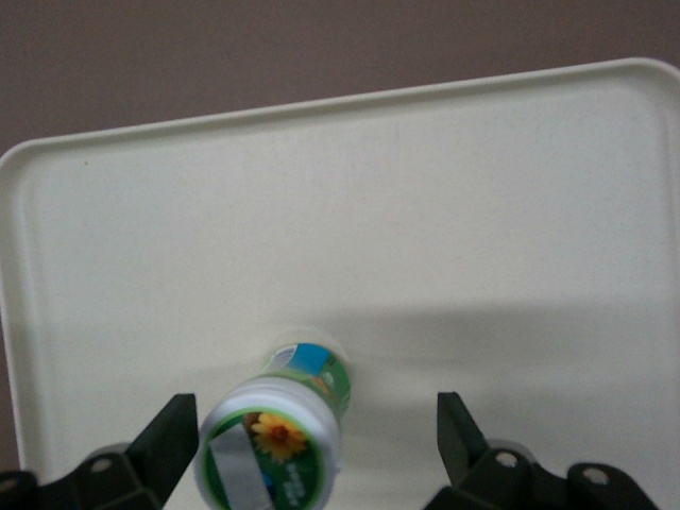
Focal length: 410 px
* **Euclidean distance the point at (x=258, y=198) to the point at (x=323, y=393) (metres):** 0.116
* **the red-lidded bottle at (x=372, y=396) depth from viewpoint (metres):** No red-lidded bottle visible
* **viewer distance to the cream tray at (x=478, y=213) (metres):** 0.219
